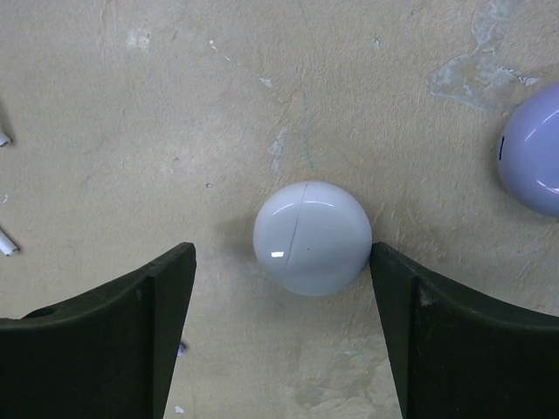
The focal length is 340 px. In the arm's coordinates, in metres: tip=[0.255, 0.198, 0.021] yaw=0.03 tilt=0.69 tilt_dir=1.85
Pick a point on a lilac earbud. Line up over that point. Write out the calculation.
Lilac earbud: at (528, 141)
Going straight down, the gripper lands at: (282, 250)
Offset right in the picture ≈ 0.087 m
Offset up in the picture ≈ 0.046 m
Picture right, in the arm's axes = (cos(yaw), sin(yaw)) = (cos(0.03), sin(0.03)) = (1.000, 0.030)
Picture up, in the arm's axes = (-sin(yaw), cos(yaw)) = (-0.030, 1.000)
Move = offset right × picture right + offset up × picture up = 0.087 × (1.000, 0.030) + 0.046 × (-0.030, 1.000) = (0.086, 0.049) m
Target = tip + move = (0.255, 0.198) + (0.086, 0.049) = (0.341, 0.247) m
Distance to move = √(0.086² + 0.049²) = 0.099 m
Lined up before the move (within 0.02 m)? 0.099 ≥ 0.02, so no
